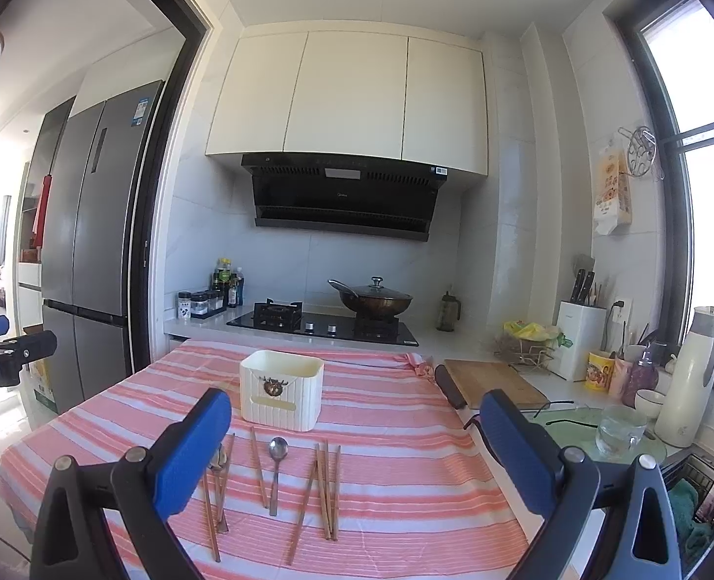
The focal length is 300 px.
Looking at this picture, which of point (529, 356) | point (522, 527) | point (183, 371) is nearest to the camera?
point (522, 527)

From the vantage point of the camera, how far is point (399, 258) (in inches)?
61.89

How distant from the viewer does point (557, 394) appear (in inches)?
26.50

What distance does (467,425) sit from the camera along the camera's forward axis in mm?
557

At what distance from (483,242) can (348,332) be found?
0.687 metres

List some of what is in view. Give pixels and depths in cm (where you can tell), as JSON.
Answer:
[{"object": "glass", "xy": [620, 432]}, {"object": "cream utensil holder", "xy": [282, 393], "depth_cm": 55.0}, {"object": "wooden cutting board", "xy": [495, 383]}, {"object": "pink striped tablecloth", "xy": [399, 516], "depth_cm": 34.3}]

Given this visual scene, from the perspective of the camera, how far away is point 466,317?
4.313 feet

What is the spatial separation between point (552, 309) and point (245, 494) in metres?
1.058

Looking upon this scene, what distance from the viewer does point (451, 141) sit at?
1.147 meters

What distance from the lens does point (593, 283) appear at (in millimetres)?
826

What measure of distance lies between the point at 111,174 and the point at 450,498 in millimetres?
1573

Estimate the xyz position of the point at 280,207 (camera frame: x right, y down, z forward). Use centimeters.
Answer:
(-37.9, -40.9, 142.6)

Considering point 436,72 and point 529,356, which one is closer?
point 529,356

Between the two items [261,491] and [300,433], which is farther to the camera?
[300,433]

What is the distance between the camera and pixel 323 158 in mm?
1170

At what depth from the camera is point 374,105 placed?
1.137m

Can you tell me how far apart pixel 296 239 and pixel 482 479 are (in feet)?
4.617

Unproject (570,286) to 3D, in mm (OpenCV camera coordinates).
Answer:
(774, -18, 898)
